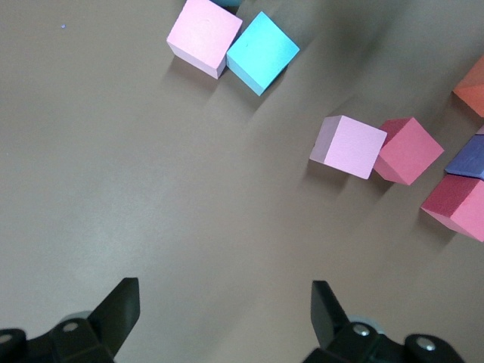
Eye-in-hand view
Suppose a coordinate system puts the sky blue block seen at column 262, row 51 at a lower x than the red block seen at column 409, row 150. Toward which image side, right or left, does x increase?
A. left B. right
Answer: B
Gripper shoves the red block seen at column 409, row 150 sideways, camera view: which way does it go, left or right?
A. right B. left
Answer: A
